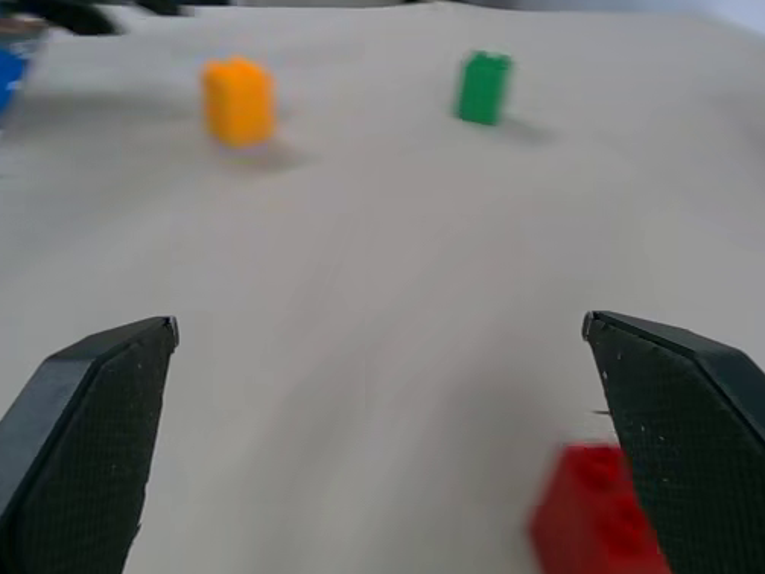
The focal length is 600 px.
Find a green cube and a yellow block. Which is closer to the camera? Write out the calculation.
Green cube: at (484, 72), depth ≈ 40.8 cm
Yellow block: at (238, 87), depth ≈ 35.0 cm
Depths: 35.0 < 40.8
Answer: yellow block
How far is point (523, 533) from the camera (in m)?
0.169
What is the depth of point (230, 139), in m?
0.364
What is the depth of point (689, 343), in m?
0.079
